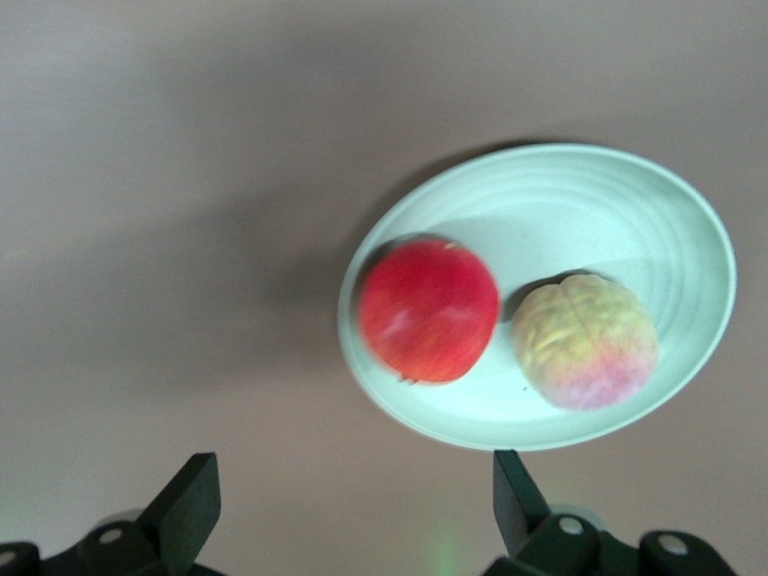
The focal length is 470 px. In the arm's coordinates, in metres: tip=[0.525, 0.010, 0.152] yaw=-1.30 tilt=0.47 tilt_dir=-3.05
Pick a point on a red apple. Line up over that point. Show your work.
Red apple: pixel (427, 306)
Spot straight below the gripper: (377, 316)
Error right in the image ~ 0.025 m
Error up in the image ~ 0.012 m
Image right, in the arm's axes = (cos(yaw), sin(yaw)) = (cos(-1.30), sin(-1.30)) = (0.267, -0.964)
Image up, in the arm's axes = (-sin(yaw), cos(yaw)) = (0.964, 0.267)
Move = error right * image right + error up * image up = 0.025 * (0.267, -0.964) + 0.012 * (0.964, 0.267) = (0.018, -0.021) m
Goal = tip + move = (0.525, 0.010) + (0.018, -0.021) = (0.543, -0.011) m
Distance to move = sqrt(0.018**2 + (-0.021)**2) = 0.028 m
Lined up before moving (within 0.02 m)? 0.028 >= 0.02, so no
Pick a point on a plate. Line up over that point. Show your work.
Plate: pixel (543, 210)
Spot straight below the gripper: (377, 316)
Error right in the image ~ 0.088 m
Error up in the image ~ 0.035 m
Image right, in the arm's axes = (cos(yaw), sin(yaw)) = (cos(-1.30), sin(-1.30)) = (0.267, -0.964)
Image up, in the arm's axes = (-sin(yaw), cos(yaw)) = (0.964, 0.267)
Move = error right * image right + error up * image up = 0.088 * (0.267, -0.964) + 0.035 * (0.964, 0.267) = (0.057, -0.075) m
Goal = tip + move = (0.525, 0.010) + (0.057, -0.075) = (0.582, -0.065) m
Distance to move = sqrt(0.057**2 + (-0.075)**2) = 0.094 m
Lined up before moving (within 0.02 m)? 0.094 >= 0.02, so no
